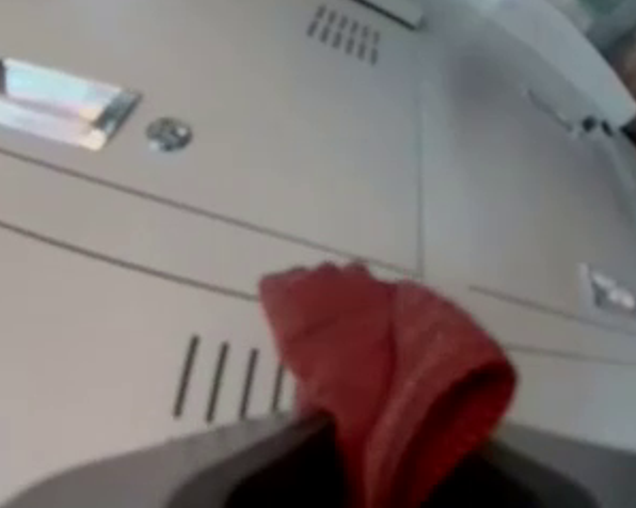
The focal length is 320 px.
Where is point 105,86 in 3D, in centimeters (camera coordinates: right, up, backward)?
(-11.3, 8.5, -14.6)

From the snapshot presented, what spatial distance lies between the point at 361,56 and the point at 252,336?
228mm

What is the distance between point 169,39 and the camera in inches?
6.83

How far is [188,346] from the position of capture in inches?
4.48

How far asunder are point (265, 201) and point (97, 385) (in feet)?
0.33

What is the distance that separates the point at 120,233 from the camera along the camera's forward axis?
122mm

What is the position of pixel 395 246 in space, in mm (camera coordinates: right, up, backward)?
(40, 4, -163)

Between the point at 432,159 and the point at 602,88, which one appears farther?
the point at 602,88

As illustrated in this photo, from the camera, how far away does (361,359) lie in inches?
3.54

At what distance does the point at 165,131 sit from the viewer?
0.15 m

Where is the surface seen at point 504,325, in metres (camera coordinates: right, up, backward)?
(0.109, -0.043, -0.167)

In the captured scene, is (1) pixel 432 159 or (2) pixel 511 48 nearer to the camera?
(1) pixel 432 159

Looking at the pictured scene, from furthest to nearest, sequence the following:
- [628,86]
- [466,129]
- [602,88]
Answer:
[628,86] > [602,88] > [466,129]

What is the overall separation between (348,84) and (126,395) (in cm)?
21.8

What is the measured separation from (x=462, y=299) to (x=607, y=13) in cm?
126.6

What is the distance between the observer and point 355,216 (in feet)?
0.54

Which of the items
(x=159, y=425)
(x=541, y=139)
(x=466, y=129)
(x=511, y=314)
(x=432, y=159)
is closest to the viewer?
(x=159, y=425)

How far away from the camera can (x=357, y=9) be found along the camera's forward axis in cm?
27.3

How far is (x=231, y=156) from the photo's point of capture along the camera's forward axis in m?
0.15

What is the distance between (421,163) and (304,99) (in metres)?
0.09

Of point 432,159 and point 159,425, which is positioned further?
point 432,159

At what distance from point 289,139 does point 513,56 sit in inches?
19.28

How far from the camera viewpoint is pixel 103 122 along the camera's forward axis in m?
0.14
